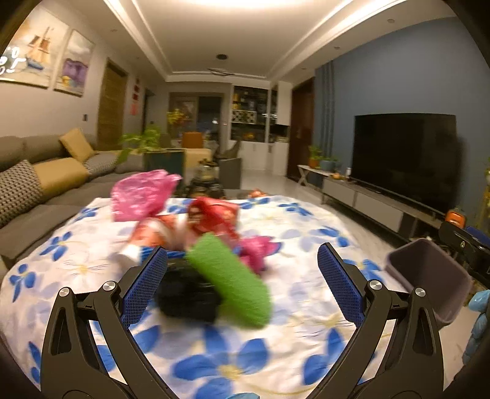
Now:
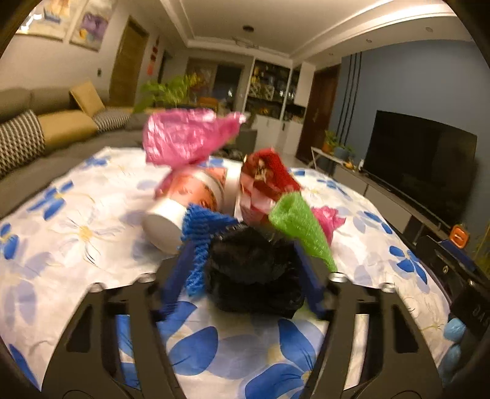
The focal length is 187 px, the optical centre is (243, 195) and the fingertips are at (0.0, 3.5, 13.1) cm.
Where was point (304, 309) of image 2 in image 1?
[228, 318]
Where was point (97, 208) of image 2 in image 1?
[89, 251]
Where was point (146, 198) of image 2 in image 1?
[123, 242]
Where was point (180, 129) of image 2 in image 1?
[136, 191]
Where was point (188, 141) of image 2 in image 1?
[144, 199]
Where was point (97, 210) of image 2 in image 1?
[89, 253]
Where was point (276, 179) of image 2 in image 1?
[207, 219]
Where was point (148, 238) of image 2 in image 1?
[124, 270]
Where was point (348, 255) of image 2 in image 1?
[284, 275]
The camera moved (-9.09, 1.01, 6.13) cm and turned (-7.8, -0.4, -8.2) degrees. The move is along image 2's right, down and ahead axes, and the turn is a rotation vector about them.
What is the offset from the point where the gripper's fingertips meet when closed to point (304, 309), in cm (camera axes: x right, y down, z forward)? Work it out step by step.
Same point in image 1: (228, 318)
Lens distortion: too large to triangulate
Depth by eye ≈ 14.2 cm
Right of the camera ≈ 5.6 cm
Down from the camera ≈ 10.4 cm
Offset = (right, down, depth) − fingertips = (5.6, 10.4, 14.2) − (0.0, 3.5, 13.1) = (5.6, 6.9, 1.1) cm
Between the fingers? no
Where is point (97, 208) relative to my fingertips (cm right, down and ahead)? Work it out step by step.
Same point in image 1: (89, 251)
Lens distortion: too large to triangulate
Depth by eye ≈ 18.3 cm
Right of the camera ≈ -18.6 cm
Down from the camera ≈ 1.6 cm
Offset = (right, down, depth) − fingertips = (-18.6, 1.6, 18.3) − (0.0, 3.5, 13.1) = (-18.6, -1.9, 5.2) cm
Between the fingers? no
